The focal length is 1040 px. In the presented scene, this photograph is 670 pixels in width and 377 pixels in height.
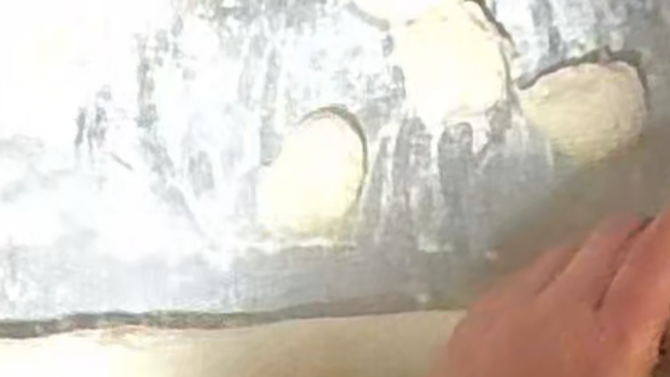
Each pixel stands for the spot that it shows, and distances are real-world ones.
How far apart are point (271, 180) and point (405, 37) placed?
86mm

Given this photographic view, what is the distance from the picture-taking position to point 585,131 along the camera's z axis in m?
0.443

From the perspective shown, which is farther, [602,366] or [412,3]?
[412,3]

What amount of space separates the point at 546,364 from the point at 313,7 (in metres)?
0.209

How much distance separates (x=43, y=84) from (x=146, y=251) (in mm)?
90

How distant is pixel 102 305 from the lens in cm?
47.0

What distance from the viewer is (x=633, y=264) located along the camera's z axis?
330 mm

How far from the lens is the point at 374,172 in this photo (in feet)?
1.510

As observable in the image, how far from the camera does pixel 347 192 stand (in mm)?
455

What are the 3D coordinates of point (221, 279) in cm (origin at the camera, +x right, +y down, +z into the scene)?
(-5.0, 4.1, 46.4)

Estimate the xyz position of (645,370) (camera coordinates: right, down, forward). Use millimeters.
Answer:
(97, 57, 321)

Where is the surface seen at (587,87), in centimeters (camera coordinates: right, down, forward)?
(10.6, -4.3, 43.9)

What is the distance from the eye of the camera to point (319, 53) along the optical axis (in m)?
0.464

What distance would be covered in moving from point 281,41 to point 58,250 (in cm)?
13.7

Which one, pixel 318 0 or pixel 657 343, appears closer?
pixel 657 343

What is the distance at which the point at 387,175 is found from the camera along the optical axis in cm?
46.0

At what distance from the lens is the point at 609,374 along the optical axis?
1.046 feet

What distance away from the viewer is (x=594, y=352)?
12.58 inches

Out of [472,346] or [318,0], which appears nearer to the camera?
[472,346]

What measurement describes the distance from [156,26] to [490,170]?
0.534 ft

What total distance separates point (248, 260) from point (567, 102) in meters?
0.154
